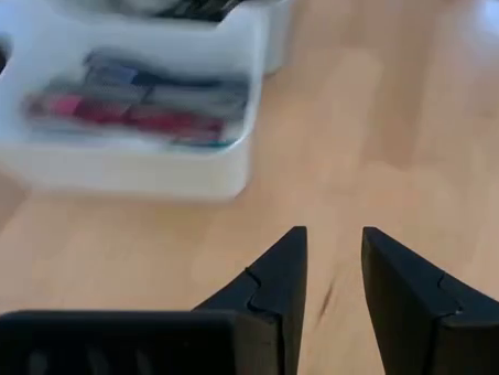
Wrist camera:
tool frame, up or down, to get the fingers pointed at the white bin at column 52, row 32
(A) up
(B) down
A

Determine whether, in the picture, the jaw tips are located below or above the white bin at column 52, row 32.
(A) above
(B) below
B

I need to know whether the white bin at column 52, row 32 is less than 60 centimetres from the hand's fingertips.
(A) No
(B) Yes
B

